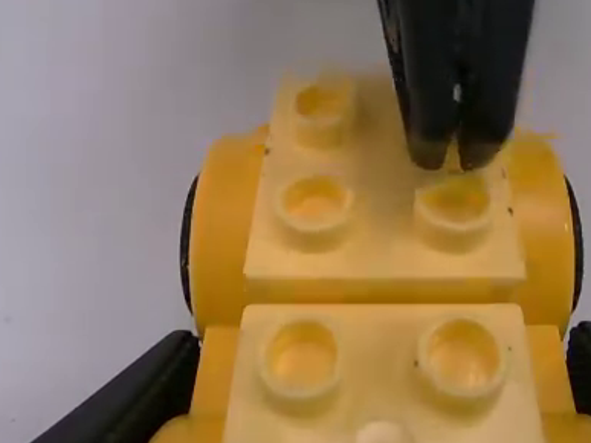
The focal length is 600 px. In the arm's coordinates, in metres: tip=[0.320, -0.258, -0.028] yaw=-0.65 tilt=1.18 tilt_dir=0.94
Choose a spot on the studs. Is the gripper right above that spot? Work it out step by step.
Studs: at (313, 208)
Going straight down, the gripper lands at: (384, 361)
Error right in the image ≈ -0.008 m
Error up in the image ≈ 0.008 m
Image right, in the arm's axes = (cos(yaw), sin(yaw)) = (cos(-0.65), sin(-0.65)) = (0.796, -0.605)
Image up, in the arm's axes = (-sin(yaw), cos(yaw)) = (0.605, 0.796)
Move = error right · image right + error up · image up = -0.008 · (0.796, -0.605) + 0.008 · (0.605, 0.796) = (-0.002, 0.011) m
New position = tip + move = (0.320, -0.258) + (-0.002, 0.011) = (0.318, -0.247) m
Distance to move = √((-0.002)² + 0.011²) = 0.011 m
Lined up (within 0.02 m)? 0.011 < 0.02, so yes
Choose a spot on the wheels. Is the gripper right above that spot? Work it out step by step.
Wheels: at (578, 239)
Going straight down, the gripper lands at: (384, 361)
Error right in the image ≈ 0.029 m
Error up in the image ≈ 0.011 m
Image right, in the arm's axes = (cos(yaw), sin(yaw)) = (cos(-0.65), sin(-0.65)) = (0.796, -0.605)
Image up, in the arm's axes = (-sin(yaw), cos(yaw)) = (0.605, 0.796)
Move = error right · image right + error up · image up = 0.029 · (0.796, -0.605) + 0.011 · (0.605, 0.796) = (0.030, -0.009) m
New position = tip + move = (0.320, -0.258) + (0.030, -0.009) = (0.350, -0.267) m
Distance to move = √(0.030² + (-0.009)²) = 0.031 m
Lined up (within 0.02 m)? 0.031 ≥ 0.02, so no
